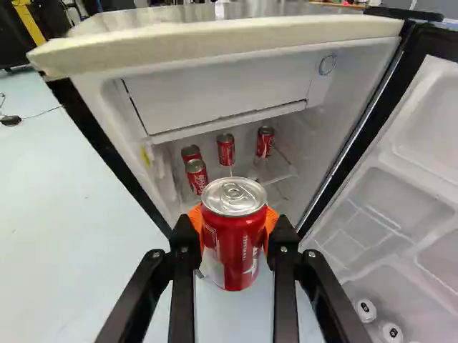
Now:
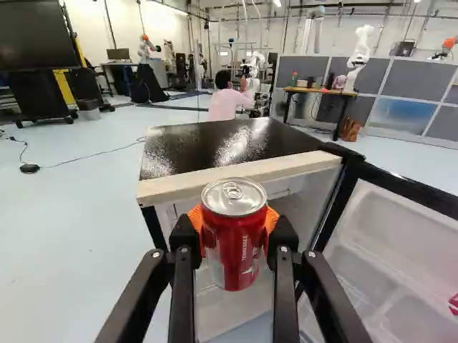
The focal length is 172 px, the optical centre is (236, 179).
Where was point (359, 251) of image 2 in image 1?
[406, 170]
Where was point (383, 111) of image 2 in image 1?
hidden
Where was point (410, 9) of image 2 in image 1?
out of view
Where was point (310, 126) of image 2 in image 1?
hidden
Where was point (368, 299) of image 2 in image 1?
[404, 230]
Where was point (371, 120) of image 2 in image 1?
hidden
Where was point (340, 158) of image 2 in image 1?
[398, 23]
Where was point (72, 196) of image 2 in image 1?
[59, 146]
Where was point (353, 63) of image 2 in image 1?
out of view
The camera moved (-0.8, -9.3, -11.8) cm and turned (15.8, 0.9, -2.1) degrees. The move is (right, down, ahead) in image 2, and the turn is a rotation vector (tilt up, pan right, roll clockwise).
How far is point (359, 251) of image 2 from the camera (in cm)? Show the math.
In image 1: (406, 170)
Lens distortion: small
Without the rotation = (406, 170) rotated by (-15.8, -0.9, 2.1) degrees = (405, 224)
Disparity in x = 405 - 359 = 46 px
Pixels from centre = 405 - 236 = 169 px
Depth = (focal length * move right - pixels from centre * move ahead) / disparity = (172 * (-0.8) - 169 * (-11.8)) / 46 = (-137.6 - (-1994.2)) / 46 = 1856.6 / 46 = 40.4 cm
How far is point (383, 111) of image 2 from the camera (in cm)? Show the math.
In image 1: hidden, so can't triangulate
Estimated depth ≈ 290.6 cm
